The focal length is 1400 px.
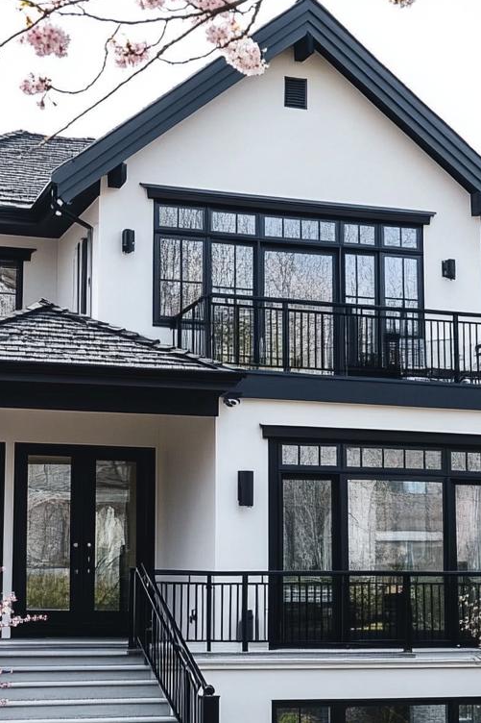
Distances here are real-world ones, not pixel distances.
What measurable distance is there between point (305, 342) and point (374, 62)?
12.9ft

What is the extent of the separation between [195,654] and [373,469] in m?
3.39

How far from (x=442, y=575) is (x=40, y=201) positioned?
6.73 meters

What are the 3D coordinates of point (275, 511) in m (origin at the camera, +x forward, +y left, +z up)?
(16.36, -0.40, -1.75)

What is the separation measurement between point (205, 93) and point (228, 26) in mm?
9677

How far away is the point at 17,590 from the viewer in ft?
56.3

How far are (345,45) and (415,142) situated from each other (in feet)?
5.28

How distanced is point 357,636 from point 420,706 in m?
1.11

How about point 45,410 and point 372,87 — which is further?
point 372,87

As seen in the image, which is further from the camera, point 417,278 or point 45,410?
point 417,278

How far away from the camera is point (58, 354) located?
1514cm

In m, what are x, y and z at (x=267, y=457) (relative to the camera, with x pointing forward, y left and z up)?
(16.41, -0.32, -1.12)

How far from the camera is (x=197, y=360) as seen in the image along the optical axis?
15.7 metres

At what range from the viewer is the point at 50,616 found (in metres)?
17.3

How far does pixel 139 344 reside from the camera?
1603 cm

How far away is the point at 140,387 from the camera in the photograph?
50.3ft

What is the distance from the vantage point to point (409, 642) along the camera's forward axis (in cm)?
1613

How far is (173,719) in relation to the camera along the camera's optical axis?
14.6 m

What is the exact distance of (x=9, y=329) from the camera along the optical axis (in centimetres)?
1564

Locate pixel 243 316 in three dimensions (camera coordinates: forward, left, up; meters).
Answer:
(17.20, -0.04, 0.55)
